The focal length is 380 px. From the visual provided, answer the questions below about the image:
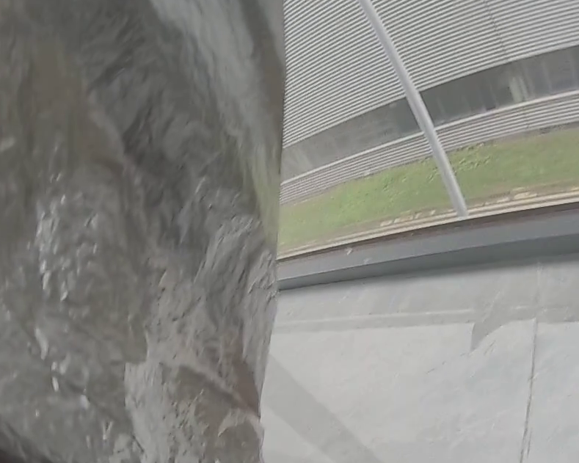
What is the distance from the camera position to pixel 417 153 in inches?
28.55

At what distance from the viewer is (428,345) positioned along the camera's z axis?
0.63m

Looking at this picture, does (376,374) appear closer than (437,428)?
No

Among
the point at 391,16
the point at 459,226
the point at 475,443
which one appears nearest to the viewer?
the point at 475,443

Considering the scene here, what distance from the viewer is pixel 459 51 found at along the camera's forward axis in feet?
1.88

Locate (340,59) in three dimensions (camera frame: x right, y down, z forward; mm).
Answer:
(87, -306, 669)

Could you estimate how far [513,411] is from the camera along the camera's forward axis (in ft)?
1.46

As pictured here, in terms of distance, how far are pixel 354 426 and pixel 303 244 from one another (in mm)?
548

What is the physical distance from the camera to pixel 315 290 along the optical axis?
3.235 ft

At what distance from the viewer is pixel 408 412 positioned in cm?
54.5

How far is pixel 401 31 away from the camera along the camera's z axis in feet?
1.94

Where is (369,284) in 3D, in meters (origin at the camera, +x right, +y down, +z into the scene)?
(0.188, 0.120, 0.877)

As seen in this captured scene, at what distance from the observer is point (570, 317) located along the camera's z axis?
507mm

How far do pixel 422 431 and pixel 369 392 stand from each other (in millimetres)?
136

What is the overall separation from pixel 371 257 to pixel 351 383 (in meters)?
0.32

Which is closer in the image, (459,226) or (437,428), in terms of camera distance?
(437,428)

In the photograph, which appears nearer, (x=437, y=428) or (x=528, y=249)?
(x=437, y=428)

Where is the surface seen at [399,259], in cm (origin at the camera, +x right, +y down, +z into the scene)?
(24.1, 5.5, 81.7)

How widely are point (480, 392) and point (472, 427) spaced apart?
62 mm

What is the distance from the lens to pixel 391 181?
30.90 inches

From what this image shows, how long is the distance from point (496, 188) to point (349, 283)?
1.336ft

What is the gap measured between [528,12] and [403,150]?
0.33 m

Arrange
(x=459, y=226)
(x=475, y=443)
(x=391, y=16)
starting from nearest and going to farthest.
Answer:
1. (x=475, y=443)
2. (x=391, y=16)
3. (x=459, y=226)
